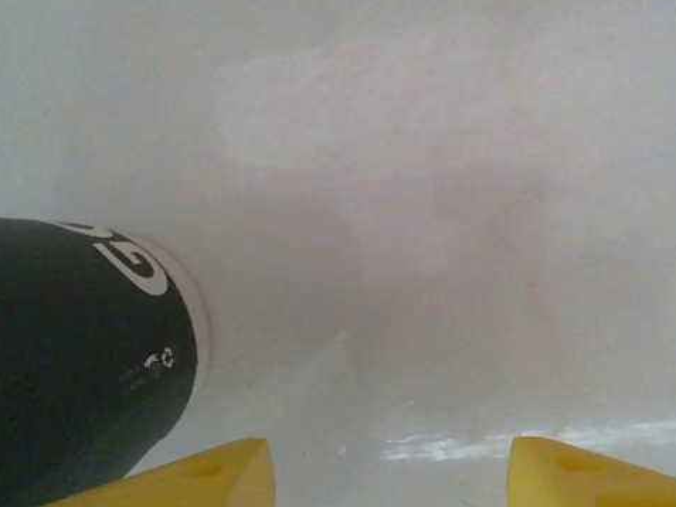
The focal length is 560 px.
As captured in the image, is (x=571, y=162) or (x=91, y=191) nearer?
(x=571, y=162)

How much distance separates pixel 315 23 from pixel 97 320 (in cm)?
8.9

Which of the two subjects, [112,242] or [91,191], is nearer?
[112,242]

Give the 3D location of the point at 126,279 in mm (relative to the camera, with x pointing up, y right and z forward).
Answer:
(-6, -47, 128)

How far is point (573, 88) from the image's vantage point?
0.130 m

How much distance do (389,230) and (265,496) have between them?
7.4cm

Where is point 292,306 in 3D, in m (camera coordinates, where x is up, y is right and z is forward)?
(-0.014, -0.012, 0.152)

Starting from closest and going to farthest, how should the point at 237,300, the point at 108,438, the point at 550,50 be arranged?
the point at 108,438
the point at 550,50
the point at 237,300

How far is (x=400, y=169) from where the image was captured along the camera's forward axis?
5.59 inches

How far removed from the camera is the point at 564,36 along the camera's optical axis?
129 millimetres

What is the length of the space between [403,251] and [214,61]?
7.2 centimetres

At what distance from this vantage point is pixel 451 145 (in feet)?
0.453

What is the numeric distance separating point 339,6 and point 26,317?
0.334 feet

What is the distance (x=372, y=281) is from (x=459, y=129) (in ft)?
0.146

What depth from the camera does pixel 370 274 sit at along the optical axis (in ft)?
0.480

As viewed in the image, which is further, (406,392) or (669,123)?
(406,392)

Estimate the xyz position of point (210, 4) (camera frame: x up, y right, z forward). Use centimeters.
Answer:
(6.6, -3.4, 15.1)

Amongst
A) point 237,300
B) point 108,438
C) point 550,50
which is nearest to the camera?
point 108,438

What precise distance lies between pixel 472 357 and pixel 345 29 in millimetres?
90

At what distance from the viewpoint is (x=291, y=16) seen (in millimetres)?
146

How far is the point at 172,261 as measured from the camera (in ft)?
0.515

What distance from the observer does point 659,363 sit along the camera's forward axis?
130 millimetres

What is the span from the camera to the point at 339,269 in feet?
0.486
